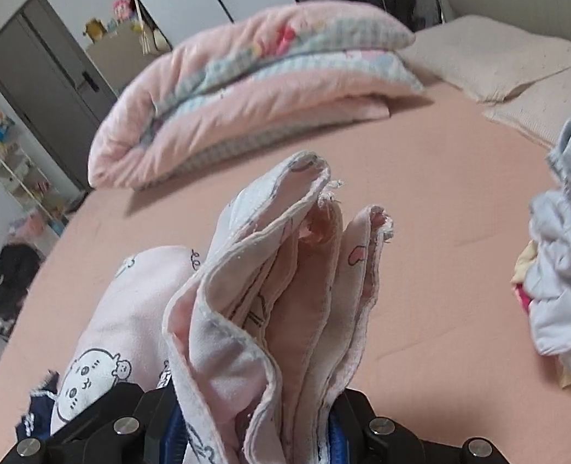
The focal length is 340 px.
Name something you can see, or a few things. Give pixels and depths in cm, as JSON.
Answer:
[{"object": "pink garment", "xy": [279, 308], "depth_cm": 9.4}]

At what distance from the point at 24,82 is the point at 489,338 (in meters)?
3.017

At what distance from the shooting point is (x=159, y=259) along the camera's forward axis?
0.188 m

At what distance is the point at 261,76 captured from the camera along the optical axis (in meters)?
0.699

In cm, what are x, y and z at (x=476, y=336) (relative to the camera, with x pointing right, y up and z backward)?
(20.4, -10.3, -30.3)

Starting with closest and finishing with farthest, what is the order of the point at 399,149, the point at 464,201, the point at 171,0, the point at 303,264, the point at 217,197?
the point at 303,264, the point at 464,201, the point at 399,149, the point at 217,197, the point at 171,0

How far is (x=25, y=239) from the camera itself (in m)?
1.658

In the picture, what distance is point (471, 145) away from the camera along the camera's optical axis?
0.522m

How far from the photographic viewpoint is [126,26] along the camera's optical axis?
1.532 m

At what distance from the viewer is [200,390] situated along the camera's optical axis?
0.076 metres

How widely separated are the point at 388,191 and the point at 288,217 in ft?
1.545

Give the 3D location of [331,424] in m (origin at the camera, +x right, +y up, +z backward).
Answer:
(0.014, -0.052, -0.081)

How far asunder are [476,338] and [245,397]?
0.314m

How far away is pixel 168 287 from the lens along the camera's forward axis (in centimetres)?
17.3

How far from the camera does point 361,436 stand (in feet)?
0.233

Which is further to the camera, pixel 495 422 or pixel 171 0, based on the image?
pixel 171 0

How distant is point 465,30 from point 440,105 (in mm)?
475

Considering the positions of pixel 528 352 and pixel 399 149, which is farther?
pixel 399 149
